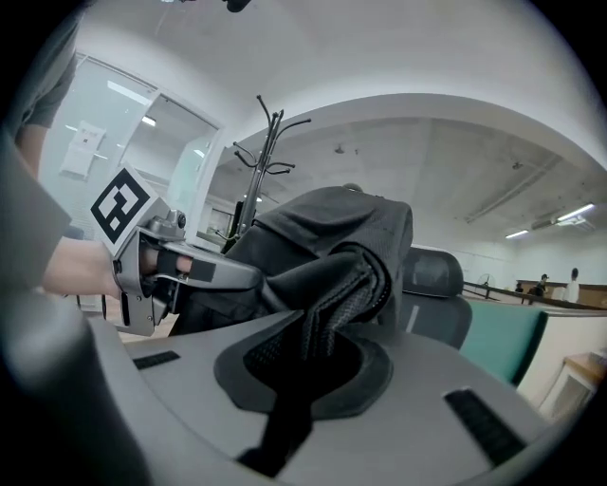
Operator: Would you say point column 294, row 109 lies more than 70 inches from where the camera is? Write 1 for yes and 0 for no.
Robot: 0
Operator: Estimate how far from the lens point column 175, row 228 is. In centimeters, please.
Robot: 12.6
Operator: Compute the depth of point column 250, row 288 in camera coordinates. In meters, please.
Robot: 0.131
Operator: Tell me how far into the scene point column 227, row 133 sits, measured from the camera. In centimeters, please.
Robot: 146.0
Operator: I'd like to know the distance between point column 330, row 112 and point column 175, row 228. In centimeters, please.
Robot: 129.6
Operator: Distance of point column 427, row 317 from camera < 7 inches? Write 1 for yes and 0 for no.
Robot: 0
